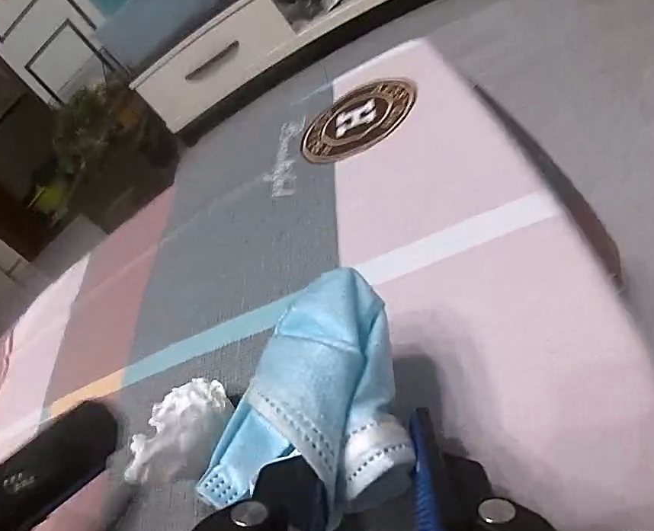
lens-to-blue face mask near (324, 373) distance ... 11.1 centimeters
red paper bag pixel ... can't see any red paper bag
